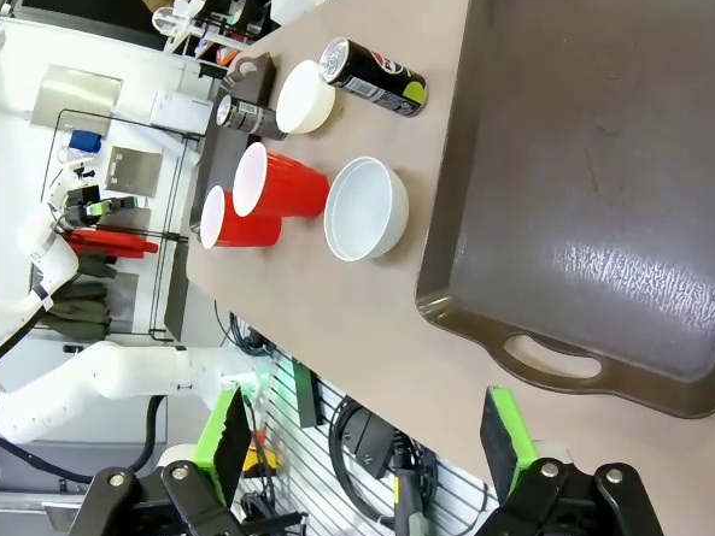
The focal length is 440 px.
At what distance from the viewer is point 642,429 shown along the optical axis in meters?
0.249

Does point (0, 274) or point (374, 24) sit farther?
point (0, 274)

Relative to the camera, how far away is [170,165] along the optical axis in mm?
3620

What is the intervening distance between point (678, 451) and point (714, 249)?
13.9 centimetres

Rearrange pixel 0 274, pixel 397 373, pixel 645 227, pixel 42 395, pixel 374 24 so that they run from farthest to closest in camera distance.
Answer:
pixel 0 274
pixel 42 395
pixel 374 24
pixel 397 373
pixel 645 227

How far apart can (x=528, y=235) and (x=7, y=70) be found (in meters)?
4.340

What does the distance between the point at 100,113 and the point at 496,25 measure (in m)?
3.899

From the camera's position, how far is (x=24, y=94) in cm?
283.5

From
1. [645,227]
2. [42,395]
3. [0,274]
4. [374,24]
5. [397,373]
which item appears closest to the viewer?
[645,227]

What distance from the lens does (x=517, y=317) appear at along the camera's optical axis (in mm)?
345

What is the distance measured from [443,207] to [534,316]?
132 millimetres

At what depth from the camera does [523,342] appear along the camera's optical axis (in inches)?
13.14

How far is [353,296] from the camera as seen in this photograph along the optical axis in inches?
20.57

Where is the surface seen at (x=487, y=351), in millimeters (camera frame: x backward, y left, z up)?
(-335, -104, -66)

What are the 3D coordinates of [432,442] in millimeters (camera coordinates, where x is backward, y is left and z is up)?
(-399, -73, -170)

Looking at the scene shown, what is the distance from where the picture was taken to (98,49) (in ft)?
10.164

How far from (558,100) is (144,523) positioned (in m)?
0.387

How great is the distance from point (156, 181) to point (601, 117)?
3900 mm

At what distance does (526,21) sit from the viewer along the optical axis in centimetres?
35.5

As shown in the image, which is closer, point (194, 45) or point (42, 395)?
point (42, 395)

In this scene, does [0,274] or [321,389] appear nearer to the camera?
[321,389]

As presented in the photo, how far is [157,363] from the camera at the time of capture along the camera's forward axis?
0.888 metres

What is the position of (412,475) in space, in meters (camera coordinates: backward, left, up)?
(-0.549, -0.076, -0.283)
